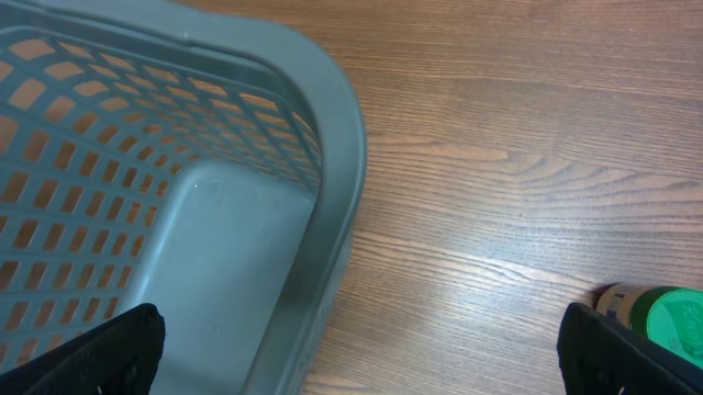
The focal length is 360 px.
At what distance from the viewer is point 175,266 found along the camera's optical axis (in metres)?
0.434

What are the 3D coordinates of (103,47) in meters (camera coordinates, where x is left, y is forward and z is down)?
(0.152, 0.216, -0.092)

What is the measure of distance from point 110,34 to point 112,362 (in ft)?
0.640

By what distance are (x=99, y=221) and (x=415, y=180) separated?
33.6 centimetres

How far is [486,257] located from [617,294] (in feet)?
0.397

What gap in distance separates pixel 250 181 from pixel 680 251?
46.8 cm

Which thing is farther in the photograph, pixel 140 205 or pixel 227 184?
pixel 227 184

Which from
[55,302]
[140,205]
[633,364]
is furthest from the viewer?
[140,205]

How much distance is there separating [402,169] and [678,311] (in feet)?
0.900

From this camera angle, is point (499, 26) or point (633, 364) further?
point (499, 26)

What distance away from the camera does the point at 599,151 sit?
38.9cm

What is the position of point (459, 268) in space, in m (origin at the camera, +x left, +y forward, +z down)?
(-0.117, 0.391, 0.076)

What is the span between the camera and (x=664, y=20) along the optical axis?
0.404 m

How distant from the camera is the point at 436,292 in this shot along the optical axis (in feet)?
1.282

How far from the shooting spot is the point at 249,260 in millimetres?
419

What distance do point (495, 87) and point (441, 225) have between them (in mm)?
179

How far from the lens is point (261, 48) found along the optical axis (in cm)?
15.8

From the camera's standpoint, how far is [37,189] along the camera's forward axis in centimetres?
28.8

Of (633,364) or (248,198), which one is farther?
(248,198)

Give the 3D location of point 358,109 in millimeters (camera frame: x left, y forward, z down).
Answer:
(-2, 146, -37)

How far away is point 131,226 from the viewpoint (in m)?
0.396

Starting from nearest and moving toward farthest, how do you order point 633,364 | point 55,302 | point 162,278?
point 633,364 < point 55,302 < point 162,278

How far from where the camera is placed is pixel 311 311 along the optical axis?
134 mm
